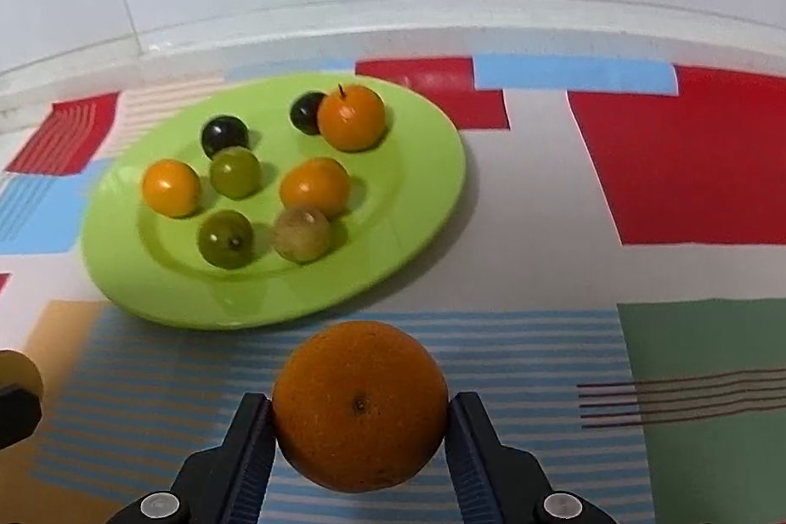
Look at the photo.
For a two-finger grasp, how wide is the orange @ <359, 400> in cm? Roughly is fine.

4

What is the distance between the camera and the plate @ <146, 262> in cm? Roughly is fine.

25

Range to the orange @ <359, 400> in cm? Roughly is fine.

10

